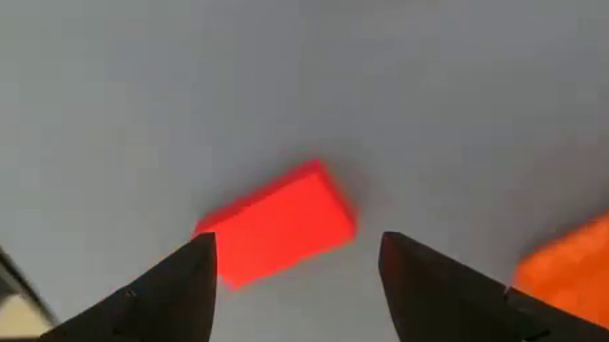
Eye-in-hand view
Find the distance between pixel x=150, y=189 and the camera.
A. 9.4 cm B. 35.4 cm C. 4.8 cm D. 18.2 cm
D. 18.2 cm
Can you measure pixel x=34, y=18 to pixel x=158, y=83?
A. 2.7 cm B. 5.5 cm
B. 5.5 cm
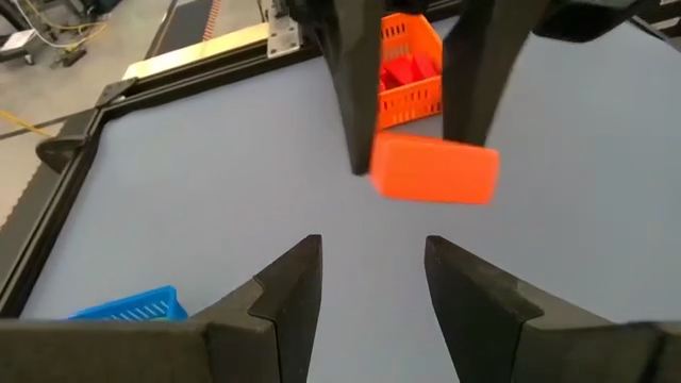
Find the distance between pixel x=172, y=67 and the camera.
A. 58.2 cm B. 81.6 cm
A. 58.2 cm
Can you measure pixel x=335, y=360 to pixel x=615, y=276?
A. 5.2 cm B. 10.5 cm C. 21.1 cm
C. 21.1 cm
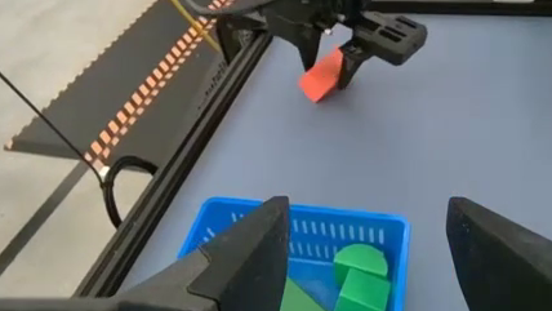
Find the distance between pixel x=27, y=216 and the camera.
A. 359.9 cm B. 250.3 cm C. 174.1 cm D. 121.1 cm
C. 174.1 cm
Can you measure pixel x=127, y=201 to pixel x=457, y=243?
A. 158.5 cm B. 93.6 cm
A. 158.5 cm
